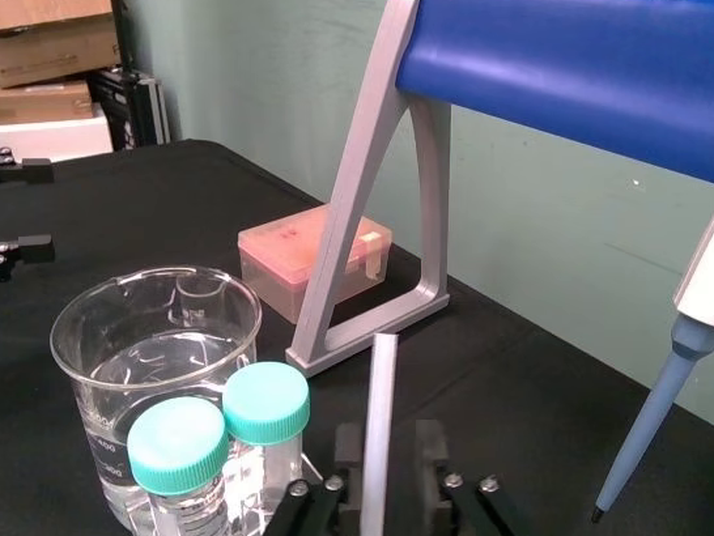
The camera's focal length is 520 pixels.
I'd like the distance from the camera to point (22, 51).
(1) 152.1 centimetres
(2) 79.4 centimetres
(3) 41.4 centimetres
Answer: (1)
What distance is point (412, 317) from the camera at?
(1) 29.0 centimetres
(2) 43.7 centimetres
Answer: (2)
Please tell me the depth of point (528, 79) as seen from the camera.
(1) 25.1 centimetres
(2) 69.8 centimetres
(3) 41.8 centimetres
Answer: (1)
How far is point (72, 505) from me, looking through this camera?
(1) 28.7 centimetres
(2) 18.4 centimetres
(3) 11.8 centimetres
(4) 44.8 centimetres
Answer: (1)
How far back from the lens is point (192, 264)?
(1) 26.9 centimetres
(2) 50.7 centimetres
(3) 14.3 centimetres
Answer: (2)
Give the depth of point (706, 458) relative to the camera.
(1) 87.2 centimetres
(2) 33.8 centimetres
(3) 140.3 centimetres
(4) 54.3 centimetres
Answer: (2)
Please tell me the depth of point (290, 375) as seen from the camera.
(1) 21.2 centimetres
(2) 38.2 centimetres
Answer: (1)
